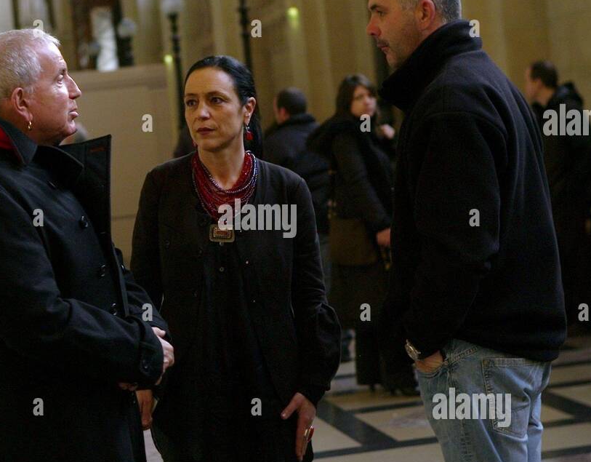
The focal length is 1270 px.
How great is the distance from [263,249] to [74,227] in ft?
2.51

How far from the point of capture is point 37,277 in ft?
9.74

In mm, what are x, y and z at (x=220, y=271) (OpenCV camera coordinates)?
(-225, 122, 3808)

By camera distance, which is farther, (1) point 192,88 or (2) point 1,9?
(2) point 1,9

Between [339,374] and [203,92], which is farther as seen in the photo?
[339,374]

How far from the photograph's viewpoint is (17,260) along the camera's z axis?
9.70 feet

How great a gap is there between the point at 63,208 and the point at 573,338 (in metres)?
7.22

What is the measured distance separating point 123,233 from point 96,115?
30.8ft

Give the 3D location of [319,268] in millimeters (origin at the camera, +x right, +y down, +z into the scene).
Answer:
(74, 115, 3921)

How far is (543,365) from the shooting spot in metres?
3.48

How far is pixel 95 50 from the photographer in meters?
30.6

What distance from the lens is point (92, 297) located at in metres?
3.20

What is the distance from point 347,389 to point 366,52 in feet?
34.1

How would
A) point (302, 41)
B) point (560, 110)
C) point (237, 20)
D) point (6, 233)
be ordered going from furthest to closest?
point (237, 20) → point (302, 41) → point (560, 110) → point (6, 233)

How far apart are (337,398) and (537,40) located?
6.89 m

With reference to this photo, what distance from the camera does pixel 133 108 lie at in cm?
1239

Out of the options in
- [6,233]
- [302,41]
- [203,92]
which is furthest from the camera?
[302,41]

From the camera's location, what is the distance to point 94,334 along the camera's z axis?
3022 millimetres

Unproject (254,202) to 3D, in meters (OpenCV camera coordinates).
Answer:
(-0.12, -0.09, 3.83)

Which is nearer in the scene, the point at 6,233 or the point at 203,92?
the point at 6,233

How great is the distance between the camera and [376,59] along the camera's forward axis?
42.3 ft

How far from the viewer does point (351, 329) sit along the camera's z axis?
27.4 feet

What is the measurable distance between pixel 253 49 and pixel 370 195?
17.3 metres
